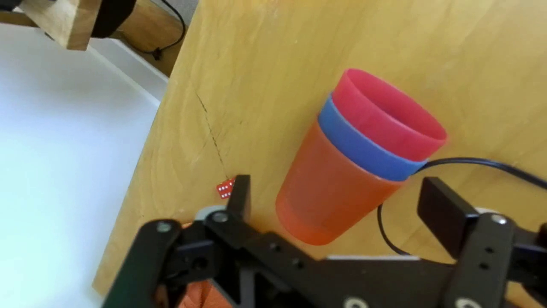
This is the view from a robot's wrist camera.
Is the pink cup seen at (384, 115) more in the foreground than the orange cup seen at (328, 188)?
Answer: yes
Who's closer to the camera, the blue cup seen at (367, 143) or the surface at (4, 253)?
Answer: the blue cup seen at (367, 143)
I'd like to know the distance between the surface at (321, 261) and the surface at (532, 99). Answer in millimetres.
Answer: about 204mm
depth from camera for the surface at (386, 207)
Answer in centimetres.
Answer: about 25.8cm
